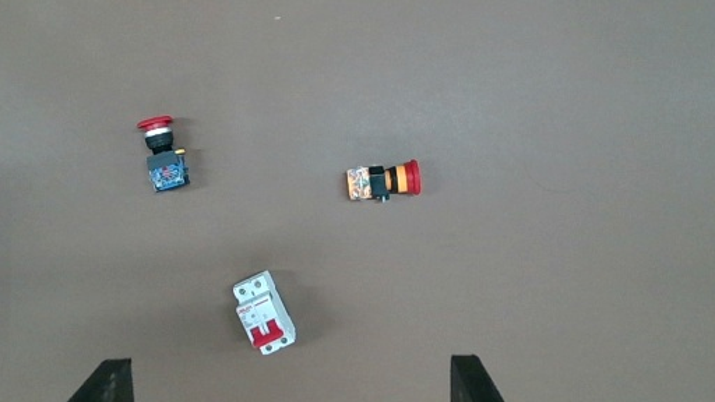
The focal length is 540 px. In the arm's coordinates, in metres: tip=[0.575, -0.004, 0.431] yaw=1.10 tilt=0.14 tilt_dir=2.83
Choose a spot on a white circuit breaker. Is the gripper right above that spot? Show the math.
White circuit breaker: pixel (263, 314)
Where the gripper would land: (323, 234)
Offset right in the picture ~ -0.059 m
Offset up in the picture ~ -0.074 m
Picture right, in the arm's axes = (cos(yaw), sin(yaw)) = (cos(1.10), sin(1.10)) = (0.454, 0.891)
Picture up, in the arm's axes = (-sin(yaw), cos(yaw)) = (-0.891, 0.454)
Move = offset right * picture right + offset up * picture up = -0.059 * (0.454, 0.891) + (-0.074) * (-0.891, 0.454) = (0.039, -0.086) m
Goal = tip + move = (0.575, -0.004) + (0.039, -0.086) = (0.614, -0.090) m
Distance to move = sqrt(0.039**2 + (-0.086)**2) = 0.094 m
Lined up (within 0.02 m)? 0.094 >= 0.02, so no
